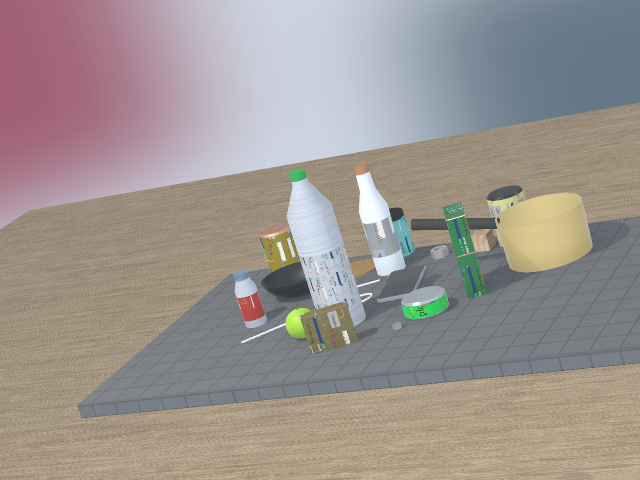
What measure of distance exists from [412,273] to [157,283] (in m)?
4.08

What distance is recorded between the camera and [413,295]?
3.15m

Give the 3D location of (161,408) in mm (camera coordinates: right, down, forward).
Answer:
(-296, 315, 3154)

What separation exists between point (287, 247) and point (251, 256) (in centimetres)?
374.8

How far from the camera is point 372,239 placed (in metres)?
3.41

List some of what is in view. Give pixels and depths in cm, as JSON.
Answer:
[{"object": "cube", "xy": [483, 240], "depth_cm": 338.1}, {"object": "bowl", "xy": [287, 282], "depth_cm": 353.3}]

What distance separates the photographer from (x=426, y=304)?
3.10m

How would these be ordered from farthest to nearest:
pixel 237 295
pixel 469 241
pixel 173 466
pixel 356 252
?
pixel 356 252
pixel 173 466
pixel 237 295
pixel 469 241

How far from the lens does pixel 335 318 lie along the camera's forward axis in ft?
10.15

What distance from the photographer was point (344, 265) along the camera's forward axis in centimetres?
317.2

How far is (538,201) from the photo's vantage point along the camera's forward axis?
3303 millimetres

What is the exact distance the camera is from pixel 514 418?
487.8cm

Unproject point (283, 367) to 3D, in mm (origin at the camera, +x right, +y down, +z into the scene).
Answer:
(-67, 234, 3093)

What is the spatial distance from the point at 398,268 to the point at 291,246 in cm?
27.0

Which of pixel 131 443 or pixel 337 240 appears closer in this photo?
pixel 337 240

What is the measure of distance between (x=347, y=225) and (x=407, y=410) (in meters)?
2.24

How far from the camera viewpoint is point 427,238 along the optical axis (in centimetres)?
680.0

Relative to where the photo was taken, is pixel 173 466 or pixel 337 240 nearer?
pixel 337 240
